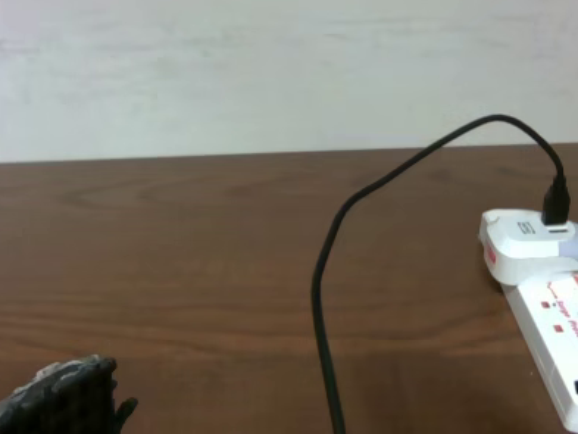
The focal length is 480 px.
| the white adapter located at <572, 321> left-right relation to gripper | Right. |
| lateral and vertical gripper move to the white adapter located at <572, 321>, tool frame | 5.7 in right, 4.2 in down. |
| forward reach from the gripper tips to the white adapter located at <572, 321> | 6.9 in. |
